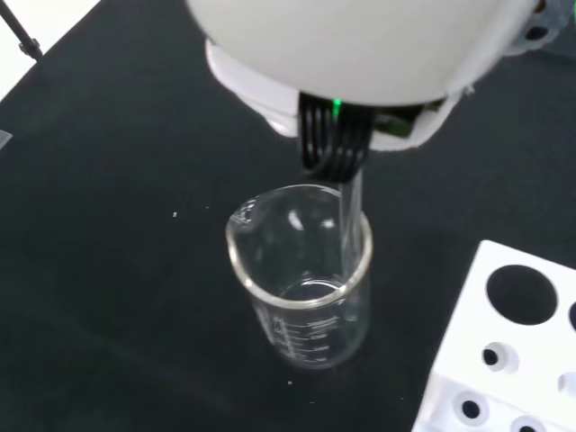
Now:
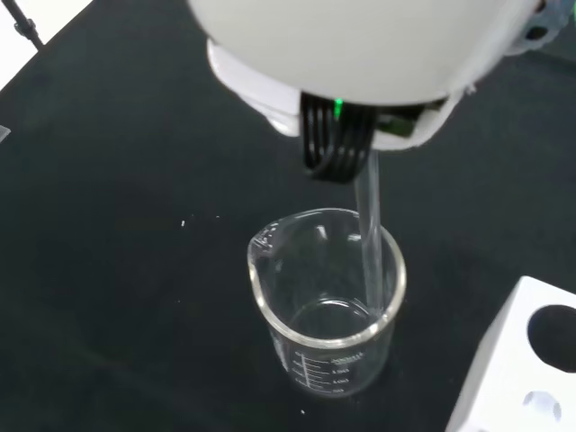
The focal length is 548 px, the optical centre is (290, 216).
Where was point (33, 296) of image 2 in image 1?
[35, 286]
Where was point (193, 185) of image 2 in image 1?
[184, 180]
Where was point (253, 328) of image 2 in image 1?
[242, 308]
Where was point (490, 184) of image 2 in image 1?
[465, 168]
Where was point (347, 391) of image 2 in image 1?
[330, 361]
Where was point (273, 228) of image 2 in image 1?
[250, 204]
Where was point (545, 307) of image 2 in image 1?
[503, 267]
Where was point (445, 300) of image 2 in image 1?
[422, 276]
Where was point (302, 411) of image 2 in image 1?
[289, 382]
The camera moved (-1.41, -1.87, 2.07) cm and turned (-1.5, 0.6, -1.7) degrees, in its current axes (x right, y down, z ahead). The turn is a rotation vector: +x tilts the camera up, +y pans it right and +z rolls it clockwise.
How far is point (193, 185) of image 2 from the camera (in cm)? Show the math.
Same point in image 1: (184, 180)
Lens distortion: small
Corrected for the turn = (184, 180) rotated by (1.5, -0.6, 1.7) degrees = (179, 162)
Disparity in y = 162 - 185 = -23 px
Pixels from centre = 162 - 216 = -54 px
Depth = (focal length · move down - pixels from centre · move ahead) / disparity = (548 · (-1.87) - (-54) · 2.07) / (-23) = (-1024.76 - (-111.78)) / (-23) = -912.98 / (-23) = 39.7 cm
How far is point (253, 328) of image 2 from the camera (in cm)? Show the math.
Same point in image 1: (242, 308)
Lens distortion: small
Corrected for the turn = (242, 308) rotated by (1.5, -0.6, 1.7) degrees = (234, 292)
Disparity in y = 292 - 328 = -36 px
Pixels from centre = 292 - 216 = 76 px
Depth = (focal length · move down - pixels from centre · move ahead) / disparity = (548 · (-1.87) - 76 · 2.07) / (-36) = (-1024.76 - 157.32) / (-36) = -1182.08 / (-36) = 32.8 cm
